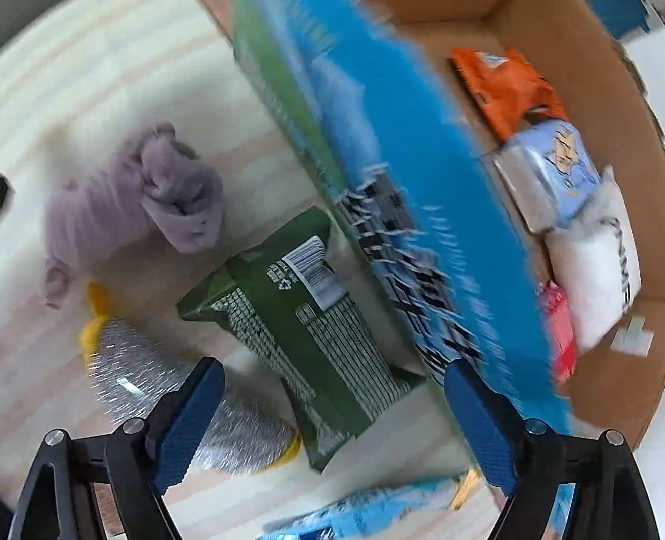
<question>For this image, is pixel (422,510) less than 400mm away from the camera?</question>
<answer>yep</answer>
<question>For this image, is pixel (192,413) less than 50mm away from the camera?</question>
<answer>nope</answer>
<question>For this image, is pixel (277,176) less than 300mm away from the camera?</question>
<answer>yep</answer>
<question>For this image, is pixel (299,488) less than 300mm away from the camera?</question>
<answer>yep</answer>
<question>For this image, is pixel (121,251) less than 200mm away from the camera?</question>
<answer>yep</answer>
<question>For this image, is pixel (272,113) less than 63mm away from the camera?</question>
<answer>nope</answer>
